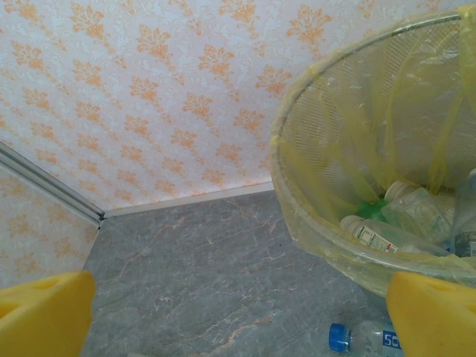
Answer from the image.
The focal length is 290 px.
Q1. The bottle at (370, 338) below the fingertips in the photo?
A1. yes

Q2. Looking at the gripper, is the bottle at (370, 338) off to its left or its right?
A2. right

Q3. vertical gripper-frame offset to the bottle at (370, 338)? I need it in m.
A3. down by 0.252 metres

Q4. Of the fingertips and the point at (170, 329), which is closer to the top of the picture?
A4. the fingertips

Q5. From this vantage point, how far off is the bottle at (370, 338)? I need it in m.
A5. 0.343 metres

